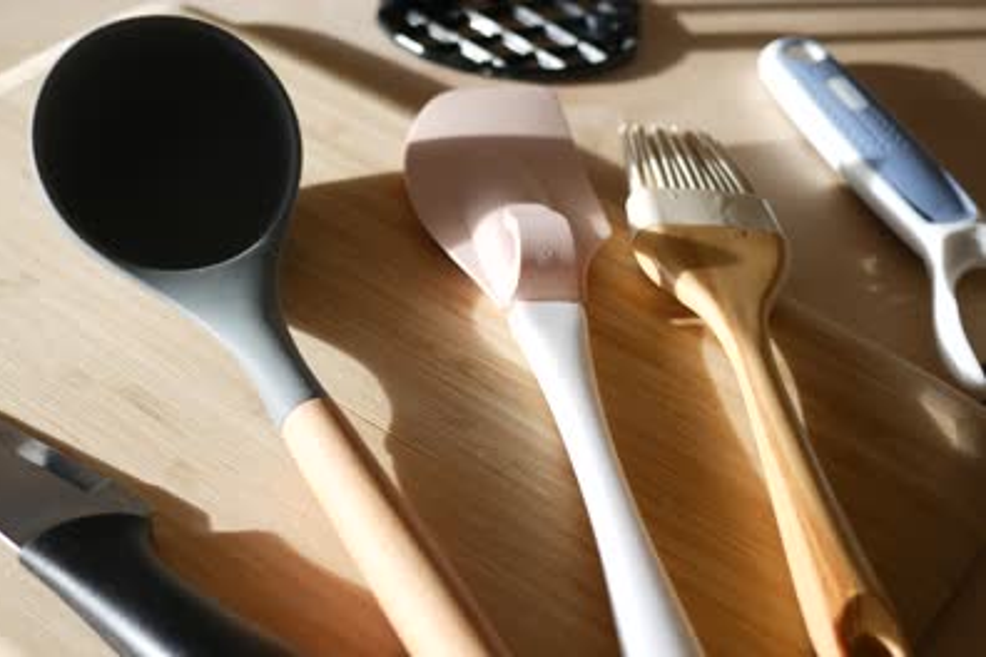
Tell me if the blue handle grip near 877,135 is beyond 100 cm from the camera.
nope
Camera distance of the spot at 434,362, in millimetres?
That's 621 mm.
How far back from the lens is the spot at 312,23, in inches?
The spot at 312,23 sits about 29.5 in away.
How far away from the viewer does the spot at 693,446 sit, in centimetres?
The depth is 60.6 cm.
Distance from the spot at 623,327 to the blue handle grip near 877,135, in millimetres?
130 mm
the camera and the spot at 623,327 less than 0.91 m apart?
yep
